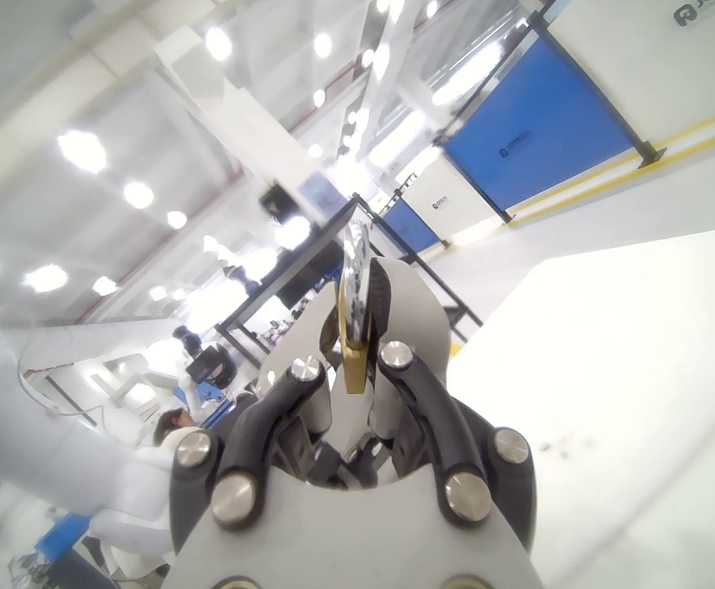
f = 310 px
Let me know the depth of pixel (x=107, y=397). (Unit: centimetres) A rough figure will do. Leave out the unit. 452
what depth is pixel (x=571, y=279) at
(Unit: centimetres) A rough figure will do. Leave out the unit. 52
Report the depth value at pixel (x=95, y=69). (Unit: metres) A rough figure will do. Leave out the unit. 1.83
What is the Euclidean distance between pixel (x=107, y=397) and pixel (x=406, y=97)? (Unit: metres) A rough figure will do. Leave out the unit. 6.45
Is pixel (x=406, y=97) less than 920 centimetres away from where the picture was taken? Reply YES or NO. YES.
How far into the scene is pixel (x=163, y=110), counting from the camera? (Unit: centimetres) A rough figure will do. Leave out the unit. 271
